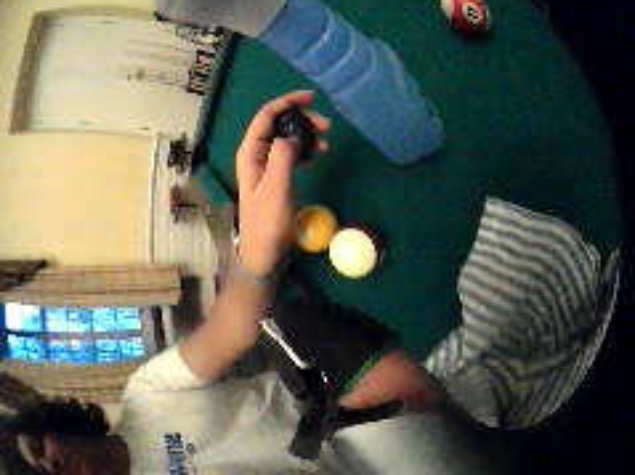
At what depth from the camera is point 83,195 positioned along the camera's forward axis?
1258mm

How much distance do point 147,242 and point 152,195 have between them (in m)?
0.567

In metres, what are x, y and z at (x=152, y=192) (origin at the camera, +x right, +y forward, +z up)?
(-1.831, 1.806, 0.511)

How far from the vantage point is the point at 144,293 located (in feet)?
5.363

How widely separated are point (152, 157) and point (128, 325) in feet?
6.946

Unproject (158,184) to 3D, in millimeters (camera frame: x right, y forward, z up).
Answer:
(-1783, 1835, 609)

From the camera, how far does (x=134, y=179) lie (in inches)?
65.75

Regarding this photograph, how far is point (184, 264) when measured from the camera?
2.182m

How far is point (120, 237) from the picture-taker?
5.338 feet

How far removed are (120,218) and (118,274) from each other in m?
0.645

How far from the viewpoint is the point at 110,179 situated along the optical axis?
1468 mm

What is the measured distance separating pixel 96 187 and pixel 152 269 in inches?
45.86

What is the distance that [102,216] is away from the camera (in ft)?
4.750

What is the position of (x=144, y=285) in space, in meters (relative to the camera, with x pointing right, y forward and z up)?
(-1.799, 1.669, -0.550)

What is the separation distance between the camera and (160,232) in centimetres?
192.9

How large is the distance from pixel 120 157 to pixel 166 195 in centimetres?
72.3

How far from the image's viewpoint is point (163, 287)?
180.7cm
